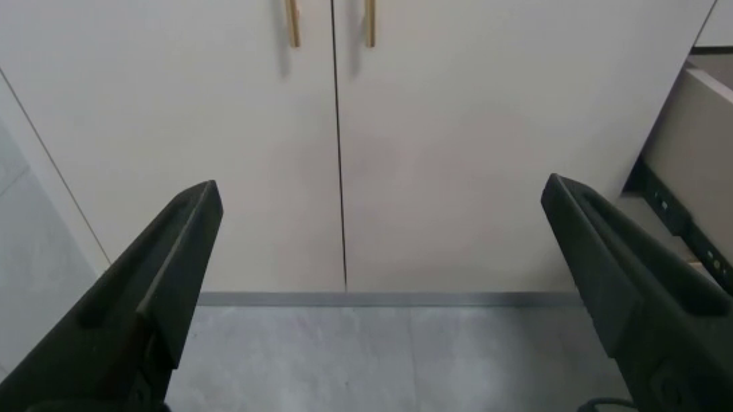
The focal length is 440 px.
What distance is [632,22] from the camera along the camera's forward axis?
1.514 feet

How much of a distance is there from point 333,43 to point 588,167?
37.0 centimetres

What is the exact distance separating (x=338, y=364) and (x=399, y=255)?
23.5 cm

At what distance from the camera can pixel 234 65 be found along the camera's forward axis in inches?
19.06

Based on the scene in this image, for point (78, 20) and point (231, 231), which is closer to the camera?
point (78, 20)

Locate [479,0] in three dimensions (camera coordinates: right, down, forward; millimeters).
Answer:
(116, -210, 447)

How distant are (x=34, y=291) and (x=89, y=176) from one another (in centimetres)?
18.0

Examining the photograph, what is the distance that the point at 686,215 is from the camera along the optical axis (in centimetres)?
50.9

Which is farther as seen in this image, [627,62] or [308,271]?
[308,271]

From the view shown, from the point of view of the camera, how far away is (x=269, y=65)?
1.596 feet

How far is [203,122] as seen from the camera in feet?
1.739

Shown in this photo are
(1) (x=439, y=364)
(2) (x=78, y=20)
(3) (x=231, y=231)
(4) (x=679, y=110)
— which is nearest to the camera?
(2) (x=78, y=20)

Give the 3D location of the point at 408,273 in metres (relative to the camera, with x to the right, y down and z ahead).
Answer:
(0.068, 0.113, 0.714)

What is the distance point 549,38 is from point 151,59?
1.452 ft

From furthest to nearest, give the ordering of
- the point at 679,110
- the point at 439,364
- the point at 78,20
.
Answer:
the point at 439,364 > the point at 679,110 > the point at 78,20

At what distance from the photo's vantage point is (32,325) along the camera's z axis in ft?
1.870

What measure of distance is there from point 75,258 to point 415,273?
1.783ft

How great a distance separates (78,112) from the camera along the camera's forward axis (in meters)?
0.516

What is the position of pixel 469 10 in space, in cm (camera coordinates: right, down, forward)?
(10.6, -20.4, 45.3)

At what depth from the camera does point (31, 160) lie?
0.558m

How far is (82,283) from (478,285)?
2.145 ft

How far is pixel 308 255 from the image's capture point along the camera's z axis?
0.683 m
